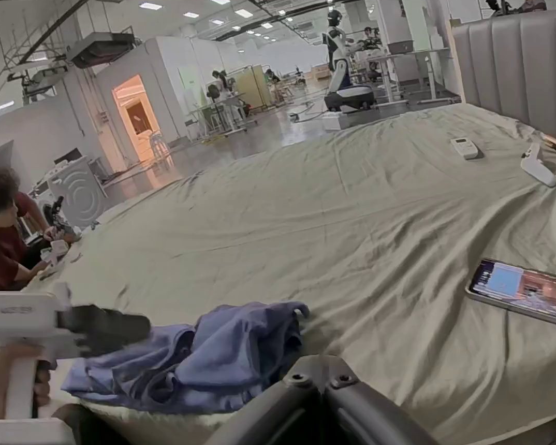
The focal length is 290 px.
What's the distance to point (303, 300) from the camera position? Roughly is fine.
16 inches
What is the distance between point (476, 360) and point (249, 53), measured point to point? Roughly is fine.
315 inches
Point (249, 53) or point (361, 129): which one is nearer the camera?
point (361, 129)
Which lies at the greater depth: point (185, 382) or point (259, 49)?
point (259, 49)
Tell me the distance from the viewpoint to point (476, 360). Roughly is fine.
9 inches
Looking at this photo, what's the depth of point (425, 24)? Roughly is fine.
113 inches
